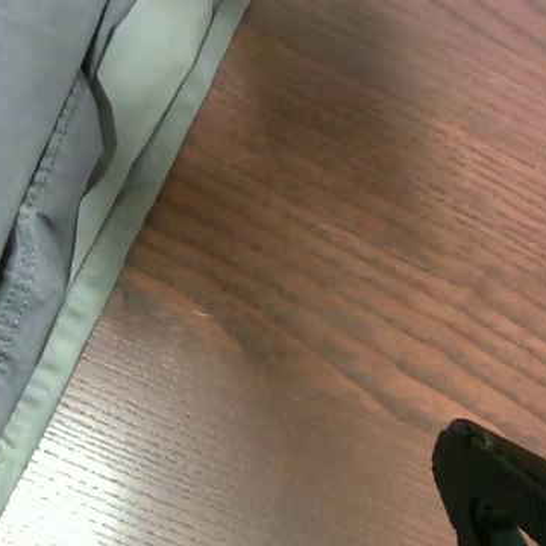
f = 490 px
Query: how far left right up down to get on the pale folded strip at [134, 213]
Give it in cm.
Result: Left 3.1 cm, up 0.0 cm
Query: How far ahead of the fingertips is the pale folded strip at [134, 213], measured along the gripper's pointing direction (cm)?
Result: 13.5 cm
